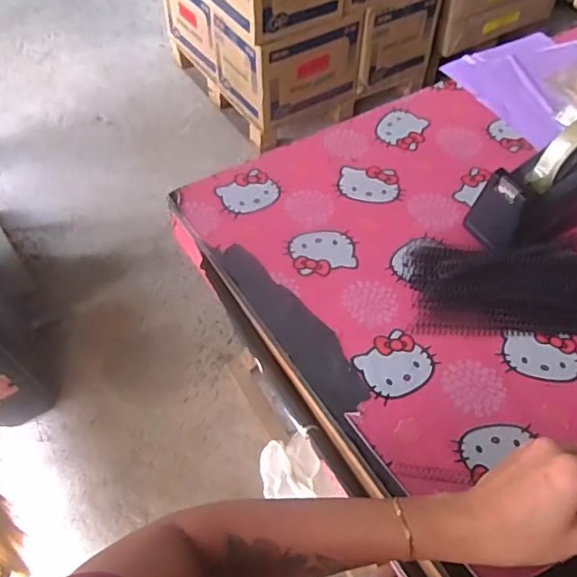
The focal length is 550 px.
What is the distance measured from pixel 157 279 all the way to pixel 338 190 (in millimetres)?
1234

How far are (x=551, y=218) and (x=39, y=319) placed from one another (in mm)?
1524

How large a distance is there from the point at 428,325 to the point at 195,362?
3.755 feet

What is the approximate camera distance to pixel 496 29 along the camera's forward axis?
2.619 metres

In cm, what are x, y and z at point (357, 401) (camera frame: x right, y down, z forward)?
(7.2, 12.1, 56.3)

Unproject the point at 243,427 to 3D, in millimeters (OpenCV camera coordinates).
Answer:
(-128, 405, 1527)

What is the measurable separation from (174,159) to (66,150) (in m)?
0.445

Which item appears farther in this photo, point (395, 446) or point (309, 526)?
point (395, 446)

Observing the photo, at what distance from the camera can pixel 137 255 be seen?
6.363 feet

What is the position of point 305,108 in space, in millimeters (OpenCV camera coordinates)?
(66, -675, 2281)

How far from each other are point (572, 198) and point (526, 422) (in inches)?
11.76

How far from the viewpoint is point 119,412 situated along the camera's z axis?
157.0cm

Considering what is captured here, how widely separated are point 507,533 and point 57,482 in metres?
1.432

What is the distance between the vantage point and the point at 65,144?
2.205m

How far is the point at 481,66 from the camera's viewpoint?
957mm

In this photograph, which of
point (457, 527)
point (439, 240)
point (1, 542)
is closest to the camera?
point (457, 527)

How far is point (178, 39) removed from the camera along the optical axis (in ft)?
8.620

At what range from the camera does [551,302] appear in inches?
25.13

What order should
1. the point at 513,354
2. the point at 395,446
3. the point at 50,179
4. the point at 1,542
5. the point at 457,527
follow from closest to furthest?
the point at 457,527
the point at 395,446
the point at 513,354
the point at 1,542
the point at 50,179

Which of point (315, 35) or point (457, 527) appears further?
point (315, 35)

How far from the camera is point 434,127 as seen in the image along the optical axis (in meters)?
0.868

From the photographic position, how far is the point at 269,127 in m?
2.214

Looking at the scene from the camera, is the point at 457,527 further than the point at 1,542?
No
